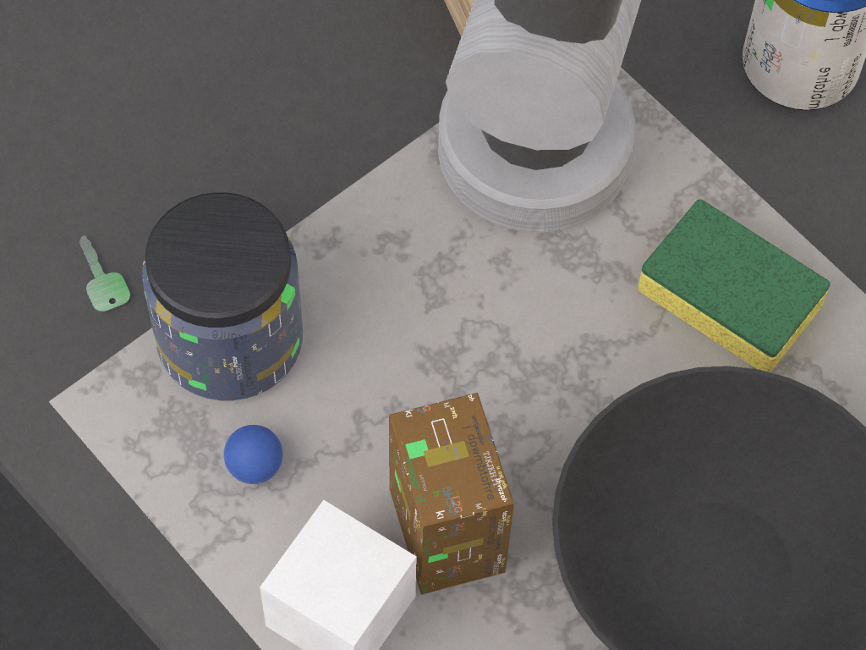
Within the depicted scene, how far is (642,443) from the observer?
1.185 metres

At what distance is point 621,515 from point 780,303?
159mm

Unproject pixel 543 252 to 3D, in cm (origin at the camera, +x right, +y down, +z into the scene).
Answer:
(6.6, -4.3, 127.6)

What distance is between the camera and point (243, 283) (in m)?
1.146

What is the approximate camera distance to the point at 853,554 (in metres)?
1.163

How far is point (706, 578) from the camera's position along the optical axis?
46.31 inches

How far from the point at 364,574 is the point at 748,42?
1.417 feet

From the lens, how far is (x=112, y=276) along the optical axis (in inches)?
49.61

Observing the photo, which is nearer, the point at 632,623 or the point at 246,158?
the point at 632,623

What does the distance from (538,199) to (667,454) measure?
17.2 cm

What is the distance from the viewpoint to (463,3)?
51.88 inches

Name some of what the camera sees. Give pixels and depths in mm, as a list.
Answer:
- block [338, 585]: 1113 mm
- sponge [733, 286]: 1234 mm

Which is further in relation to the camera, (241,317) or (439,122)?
(439,122)

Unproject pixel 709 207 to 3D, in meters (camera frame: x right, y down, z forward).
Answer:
(0.163, -0.069, 1.259)

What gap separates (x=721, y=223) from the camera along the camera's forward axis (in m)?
1.254

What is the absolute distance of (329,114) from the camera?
1.320 metres

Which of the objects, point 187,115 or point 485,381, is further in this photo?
point 187,115

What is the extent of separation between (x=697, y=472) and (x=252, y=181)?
12.74 inches
